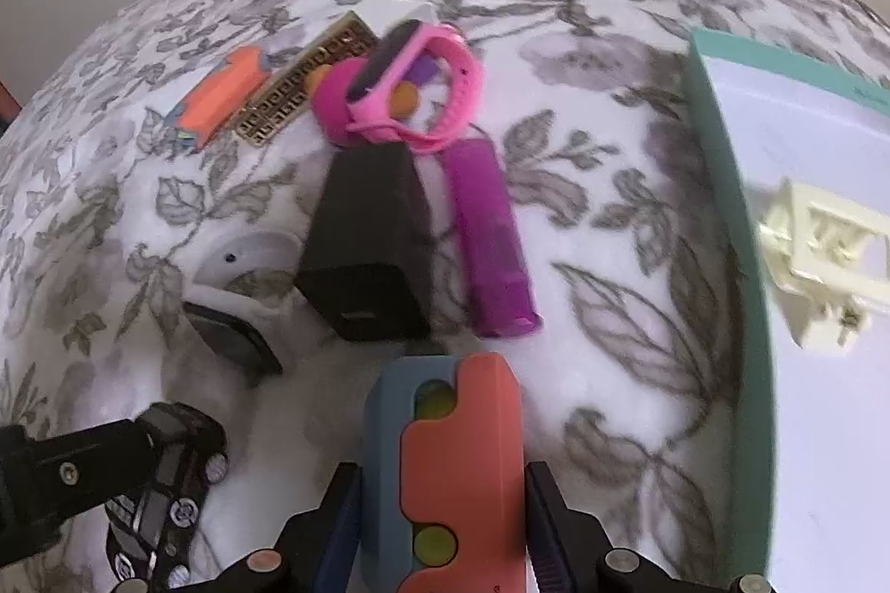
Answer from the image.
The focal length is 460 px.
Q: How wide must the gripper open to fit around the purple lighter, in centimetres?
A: About 1.9 cm.
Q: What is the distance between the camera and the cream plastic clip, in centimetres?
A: It's about 10.5 cm away.
